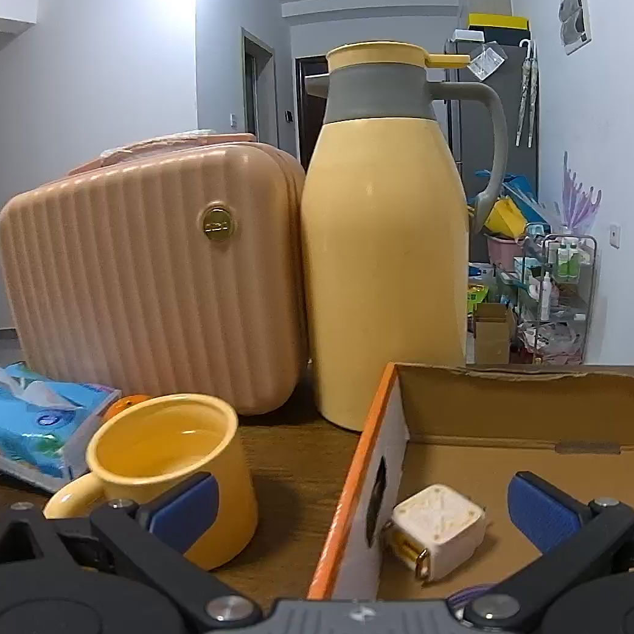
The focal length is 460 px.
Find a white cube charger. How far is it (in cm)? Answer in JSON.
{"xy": [437, 533], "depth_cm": 22.7}
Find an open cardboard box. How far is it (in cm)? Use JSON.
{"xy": [574, 393], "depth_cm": 32.0}
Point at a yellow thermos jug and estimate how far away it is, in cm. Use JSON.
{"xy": [381, 250], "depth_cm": 32.4}
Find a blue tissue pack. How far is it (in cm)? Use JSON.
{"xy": [31, 426], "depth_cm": 27.9}
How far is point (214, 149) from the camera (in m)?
0.301
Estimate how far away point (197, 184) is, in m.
0.305
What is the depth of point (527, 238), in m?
2.056
